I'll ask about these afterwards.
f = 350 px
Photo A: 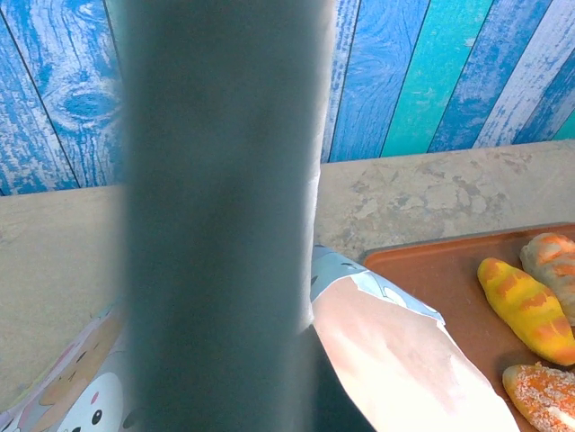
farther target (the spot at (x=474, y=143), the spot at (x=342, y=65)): the spot at (x=474, y=143)
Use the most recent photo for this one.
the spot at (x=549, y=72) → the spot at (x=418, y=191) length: 30.0 cm
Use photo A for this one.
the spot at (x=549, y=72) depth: 56.8 cm
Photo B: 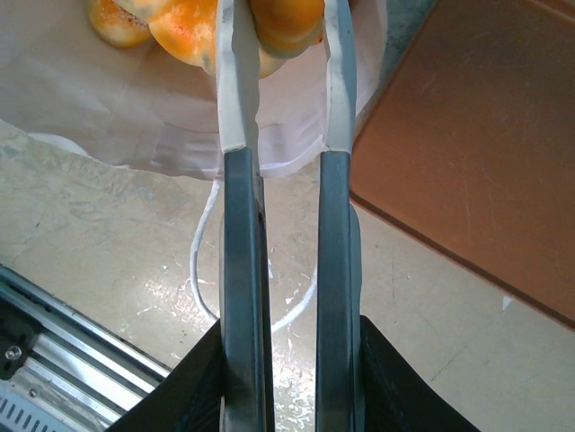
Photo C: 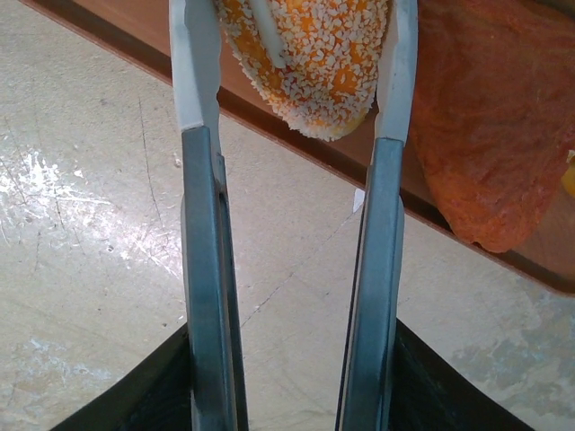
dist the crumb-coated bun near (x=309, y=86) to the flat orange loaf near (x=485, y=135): 7.3 cm
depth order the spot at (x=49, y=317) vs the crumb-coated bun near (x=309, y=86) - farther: the spot at (x=49, y=317)
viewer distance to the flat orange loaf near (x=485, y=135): 13.9 cm
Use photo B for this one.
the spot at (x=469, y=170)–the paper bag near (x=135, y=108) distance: 30.4 cm
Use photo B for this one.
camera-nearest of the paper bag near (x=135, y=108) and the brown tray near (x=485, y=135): the paper bag
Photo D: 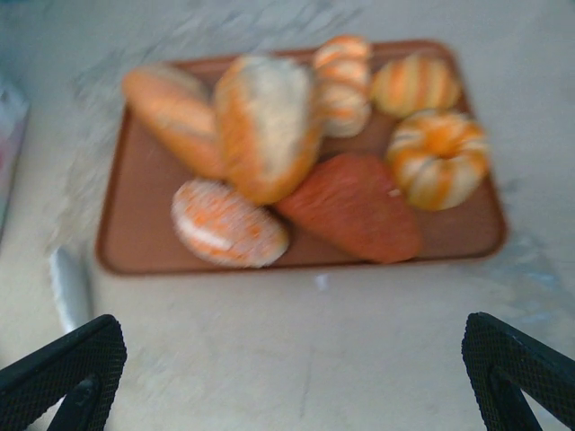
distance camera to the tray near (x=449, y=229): 31.9 cm
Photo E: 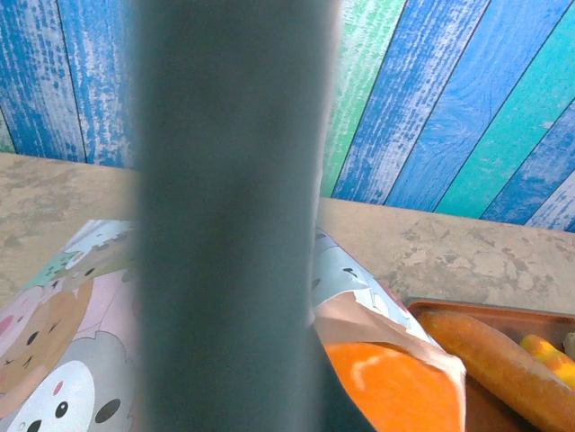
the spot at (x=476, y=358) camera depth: 35.0 cm
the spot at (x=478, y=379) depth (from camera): 35.4 cm
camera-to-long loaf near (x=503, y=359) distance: 34.1 cm
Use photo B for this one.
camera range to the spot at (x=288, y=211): 36.6 cm
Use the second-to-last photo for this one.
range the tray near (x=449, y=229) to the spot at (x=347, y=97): 15.5 cm
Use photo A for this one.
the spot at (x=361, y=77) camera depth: 49.0 cm
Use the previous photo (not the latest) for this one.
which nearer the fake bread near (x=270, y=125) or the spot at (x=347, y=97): the fake bread near (x=270, y=125)
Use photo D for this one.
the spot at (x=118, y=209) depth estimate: 35.7 cm
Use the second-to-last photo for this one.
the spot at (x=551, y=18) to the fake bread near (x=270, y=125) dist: 40.0 cm
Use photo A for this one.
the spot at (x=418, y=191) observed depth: 53.9 cm
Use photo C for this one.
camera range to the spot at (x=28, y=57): 15.6 cm
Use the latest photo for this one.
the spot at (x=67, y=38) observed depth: 40.5 cm
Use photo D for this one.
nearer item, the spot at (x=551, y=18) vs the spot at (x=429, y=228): the spot at (x=429, y=228)
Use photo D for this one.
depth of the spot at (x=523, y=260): 30.4 cm
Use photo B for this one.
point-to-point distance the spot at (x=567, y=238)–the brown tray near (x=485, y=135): 12.6 cm
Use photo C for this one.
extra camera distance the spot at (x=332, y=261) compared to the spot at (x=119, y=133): 3.4 cm
